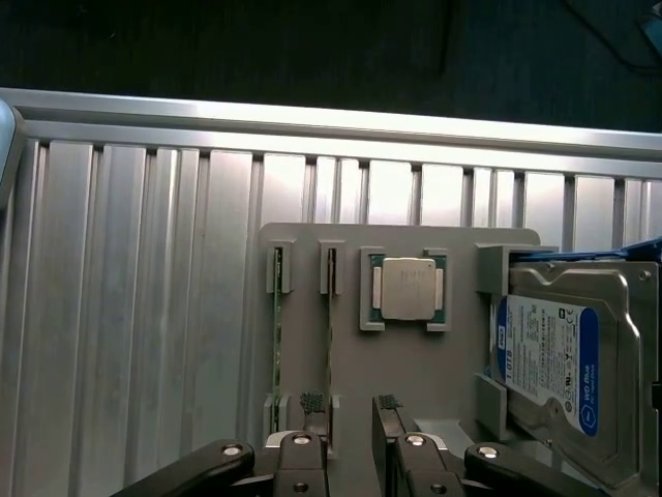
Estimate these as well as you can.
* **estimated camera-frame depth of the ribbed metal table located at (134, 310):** 11.7 in
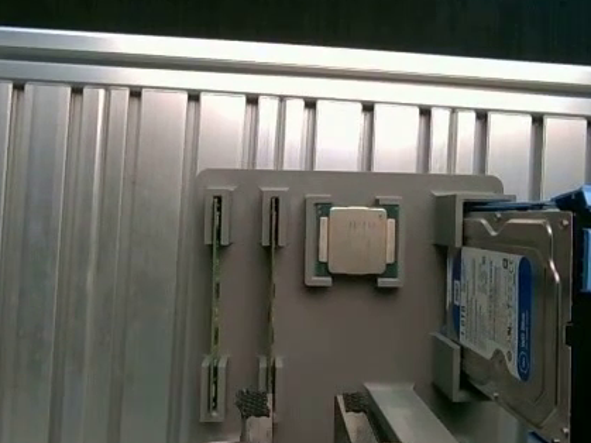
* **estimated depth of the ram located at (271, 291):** 14.3 in
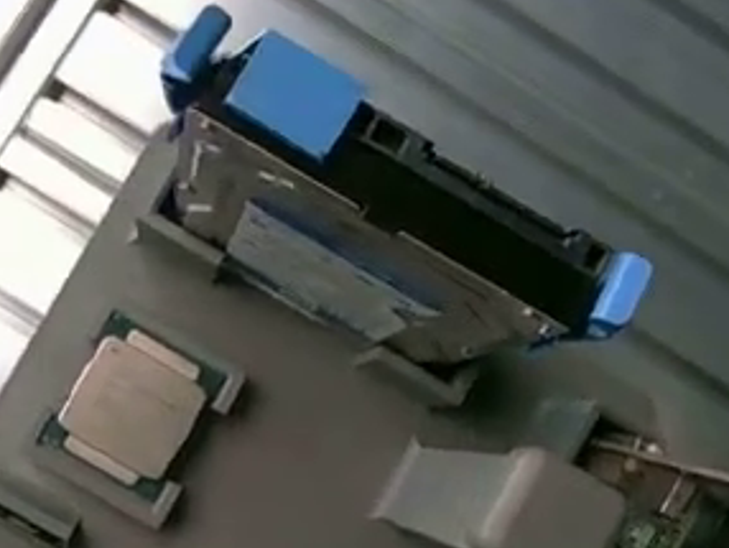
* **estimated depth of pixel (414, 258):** 9.6 in
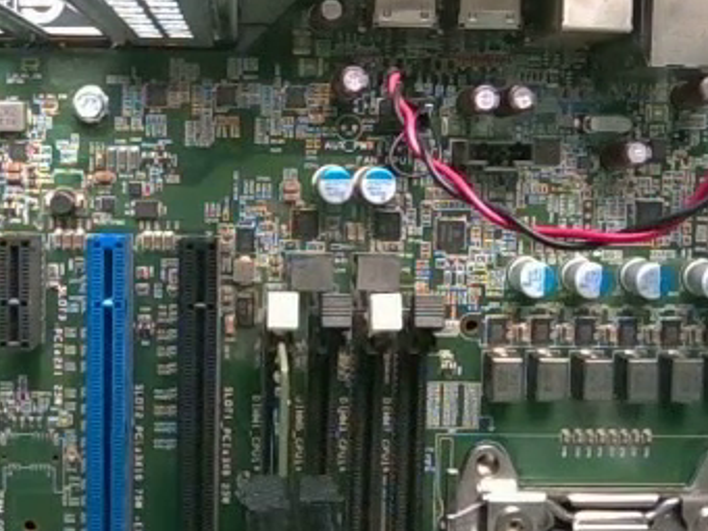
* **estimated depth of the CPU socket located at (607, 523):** 8.0 in
